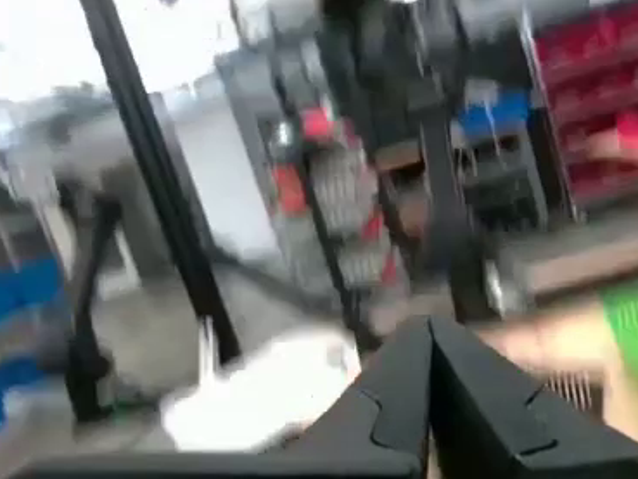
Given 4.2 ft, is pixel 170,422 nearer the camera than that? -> Yes
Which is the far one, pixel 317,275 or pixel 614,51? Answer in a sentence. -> The more distant is pixel 614,51.
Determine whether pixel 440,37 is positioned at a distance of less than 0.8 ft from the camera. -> No
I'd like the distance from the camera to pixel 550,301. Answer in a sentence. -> It's 2 ft away.
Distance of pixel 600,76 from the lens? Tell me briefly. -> 12 ft from the camera.
